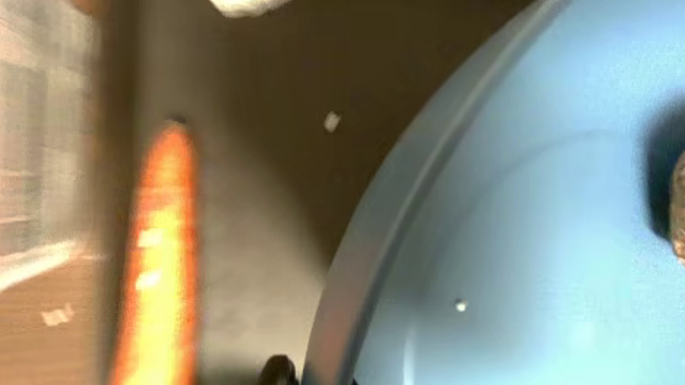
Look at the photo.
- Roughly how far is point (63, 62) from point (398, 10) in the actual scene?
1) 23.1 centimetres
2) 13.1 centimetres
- 2
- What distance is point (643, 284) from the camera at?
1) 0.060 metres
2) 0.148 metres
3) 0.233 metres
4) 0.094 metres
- 2
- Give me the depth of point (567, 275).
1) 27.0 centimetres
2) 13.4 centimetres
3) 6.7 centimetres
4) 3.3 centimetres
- 2
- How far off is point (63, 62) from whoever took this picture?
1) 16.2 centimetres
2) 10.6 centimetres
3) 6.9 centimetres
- 1
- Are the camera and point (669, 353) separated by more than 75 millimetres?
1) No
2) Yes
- 2
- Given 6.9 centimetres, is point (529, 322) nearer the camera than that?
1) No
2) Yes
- 1
